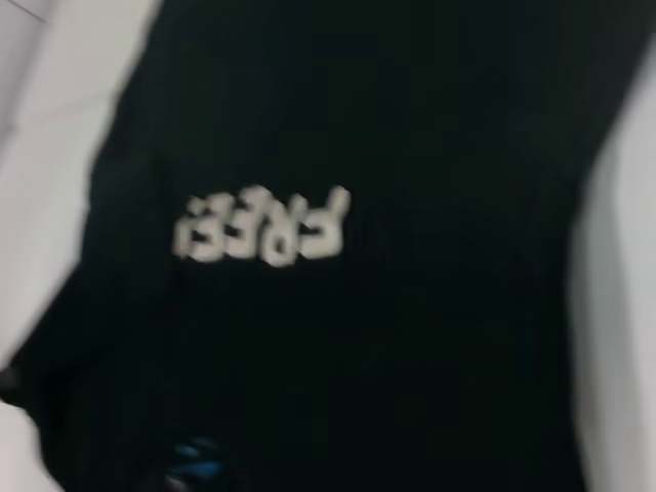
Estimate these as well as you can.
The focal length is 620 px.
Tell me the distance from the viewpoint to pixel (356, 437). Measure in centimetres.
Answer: Depth: 32.5 cm.
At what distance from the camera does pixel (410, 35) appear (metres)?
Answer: The depth is 0.406 m.
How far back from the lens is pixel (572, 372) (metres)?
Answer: I'd estimate 0.268 m.
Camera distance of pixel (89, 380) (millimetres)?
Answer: 500 mm.
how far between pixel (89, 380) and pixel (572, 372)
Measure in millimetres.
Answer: 381 mm or so.
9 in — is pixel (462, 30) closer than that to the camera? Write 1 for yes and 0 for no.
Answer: 0
